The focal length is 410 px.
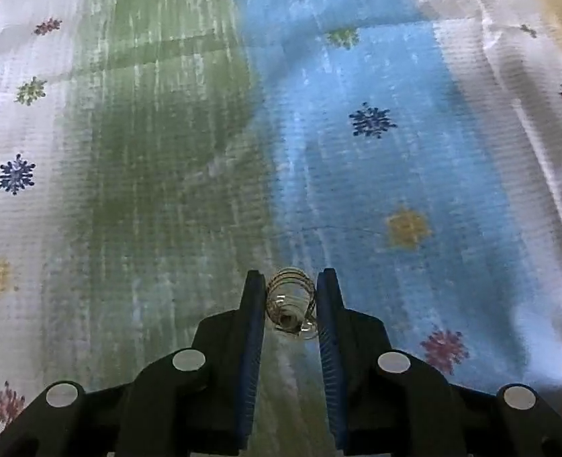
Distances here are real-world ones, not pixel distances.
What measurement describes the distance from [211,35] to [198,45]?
0.035 feet

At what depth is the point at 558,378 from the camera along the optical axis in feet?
0.521

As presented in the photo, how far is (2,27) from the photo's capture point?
219mm

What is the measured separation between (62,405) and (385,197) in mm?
162

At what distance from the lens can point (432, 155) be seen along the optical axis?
19.6cm

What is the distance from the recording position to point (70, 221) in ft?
0.577

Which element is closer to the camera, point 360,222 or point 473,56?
point 360,222

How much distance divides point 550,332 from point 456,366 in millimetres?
55

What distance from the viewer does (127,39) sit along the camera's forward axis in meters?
0.218

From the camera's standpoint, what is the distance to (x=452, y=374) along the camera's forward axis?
6.30 inches

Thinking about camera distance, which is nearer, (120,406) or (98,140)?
(120,406)

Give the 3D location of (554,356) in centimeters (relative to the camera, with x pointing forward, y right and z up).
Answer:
(16.2, 13.2, -6.6)

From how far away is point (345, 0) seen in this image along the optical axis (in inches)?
9.16

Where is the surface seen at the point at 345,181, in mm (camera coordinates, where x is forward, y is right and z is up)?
(192, 30, 22)

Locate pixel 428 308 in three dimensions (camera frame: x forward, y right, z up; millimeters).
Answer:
(172, 65, -36)

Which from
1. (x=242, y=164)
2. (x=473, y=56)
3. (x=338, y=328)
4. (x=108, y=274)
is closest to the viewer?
(x=338, y=328)

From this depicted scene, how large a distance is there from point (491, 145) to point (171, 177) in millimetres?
167

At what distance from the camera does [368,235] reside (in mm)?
183

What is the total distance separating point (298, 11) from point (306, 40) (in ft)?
0.087

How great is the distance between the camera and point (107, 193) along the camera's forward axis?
184mm

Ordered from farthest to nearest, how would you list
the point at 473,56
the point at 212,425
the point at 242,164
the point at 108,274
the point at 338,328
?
the point at 473,56, the point at 242,164, the point at 108,274, the point at 338,328, the point at 212,425

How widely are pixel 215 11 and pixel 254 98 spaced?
7.5 centimetres

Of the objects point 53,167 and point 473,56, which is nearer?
point 53,167
